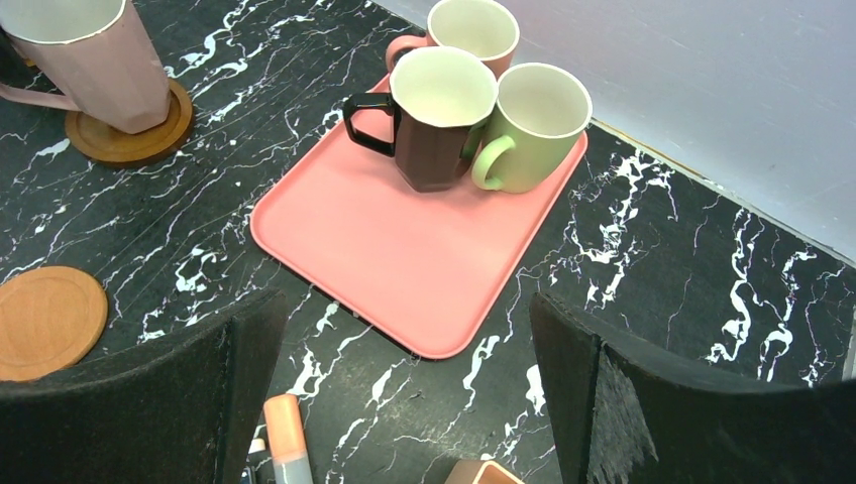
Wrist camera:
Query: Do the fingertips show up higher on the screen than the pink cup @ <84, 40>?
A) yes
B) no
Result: B) no
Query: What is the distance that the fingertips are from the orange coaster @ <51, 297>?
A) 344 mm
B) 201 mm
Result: A) 344 mm
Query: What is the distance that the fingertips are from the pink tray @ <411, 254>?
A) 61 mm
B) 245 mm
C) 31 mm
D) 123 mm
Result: B) 245 mm
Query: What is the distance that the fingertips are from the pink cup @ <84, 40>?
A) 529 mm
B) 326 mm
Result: B) 326 mm
